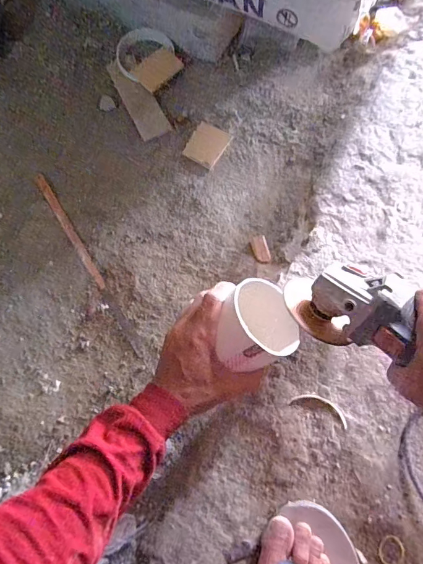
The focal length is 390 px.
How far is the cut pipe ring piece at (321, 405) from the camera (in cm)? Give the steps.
Edge pixels: (291, 399), (347, 425)
Physical size ≈ 7.3 cm
Apparent size = sqrt((347 - 291)^2 + (425 - 399)^2) = 62 px
Depth = focal length * physical size / apparent size = 390 * 7.3 / 62 = 45.9 cm
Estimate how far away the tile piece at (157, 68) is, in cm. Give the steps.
Edge pixels: (139, 83), (174, 54)
Physical size ≈ 7.0 cm
Apparent size = sqrt((174 - 139)^2 + (83 - 54)^2) = 45 px
Depth = focal length * physical size / apparent size = 390 * 7.0 / 45 = 60.7 cm
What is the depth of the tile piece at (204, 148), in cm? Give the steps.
Edge pixels: (216, 127), (197, 164)
Physical size ≈ 6.1 cm
Apparent size = sqrt((216 - 197)^2 + (164 - 127)^2) = 42 px
Depth = focal length * physical size / apparent size = 390 * 6.1 / 42 = 56.6 cm
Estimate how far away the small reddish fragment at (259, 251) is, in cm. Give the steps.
Edge pixels: (255, 235), (265, 264)
Physical size ≈ 4.1 cm
Apparent size = sqrt((265 - 255)^2 + (264 - 235)^2) = 31 px
Depth = focal length * physical size / apparent size = 390 * 4.1 / 31 = 51.6 cm
